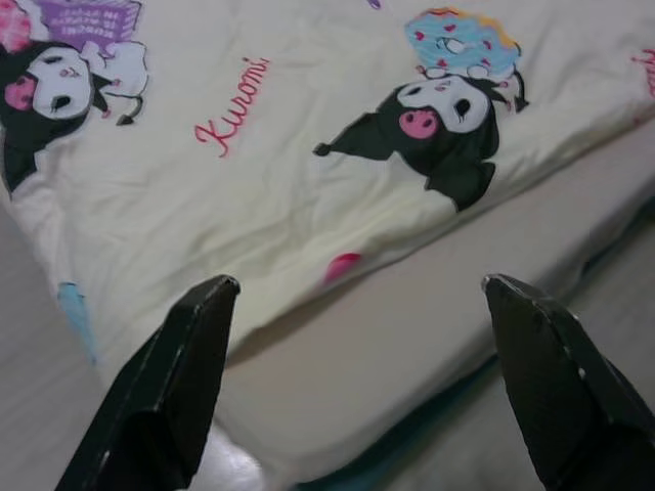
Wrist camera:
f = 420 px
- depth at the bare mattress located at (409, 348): 39.6cm.
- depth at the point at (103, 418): 6.5cm.
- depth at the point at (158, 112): 45.4cm.
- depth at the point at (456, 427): 79.6cm.
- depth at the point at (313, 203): 41.1cm.
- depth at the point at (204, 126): 44.9cm.
